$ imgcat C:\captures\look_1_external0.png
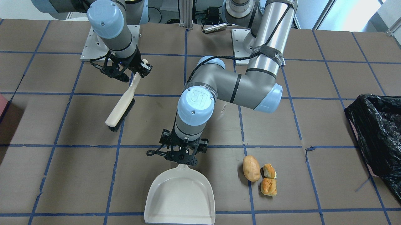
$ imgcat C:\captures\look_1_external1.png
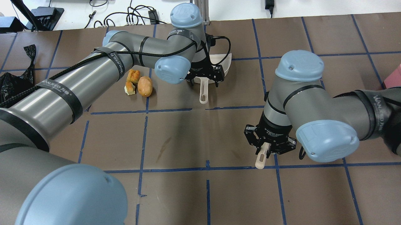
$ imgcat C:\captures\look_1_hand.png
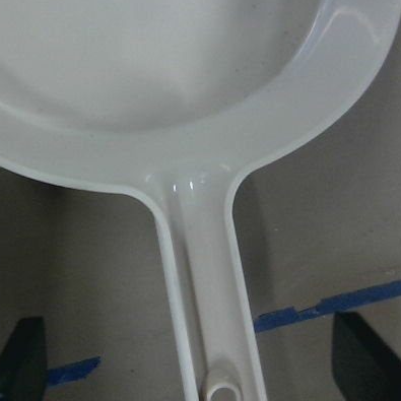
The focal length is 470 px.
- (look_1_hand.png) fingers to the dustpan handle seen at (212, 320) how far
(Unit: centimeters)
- roughly 2.3cm
